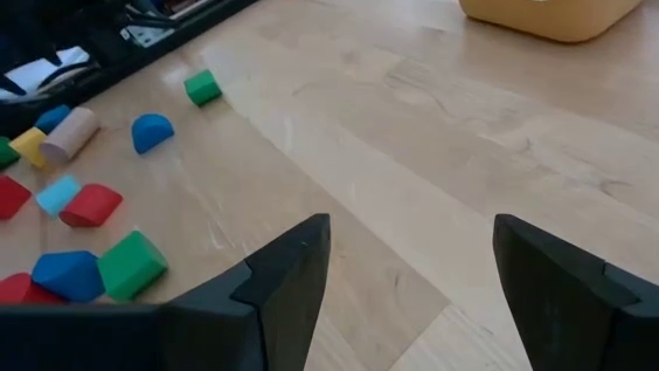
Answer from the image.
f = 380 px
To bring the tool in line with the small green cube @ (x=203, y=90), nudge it left.
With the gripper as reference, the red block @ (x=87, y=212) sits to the left.
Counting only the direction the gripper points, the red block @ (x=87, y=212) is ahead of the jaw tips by 168 mm.
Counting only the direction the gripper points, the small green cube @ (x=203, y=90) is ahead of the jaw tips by 294 mm.
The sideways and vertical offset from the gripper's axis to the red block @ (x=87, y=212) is 238 mm to the left and 86 mm down.
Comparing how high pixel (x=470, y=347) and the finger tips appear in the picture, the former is lower.
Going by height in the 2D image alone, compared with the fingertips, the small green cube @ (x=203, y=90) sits higher.
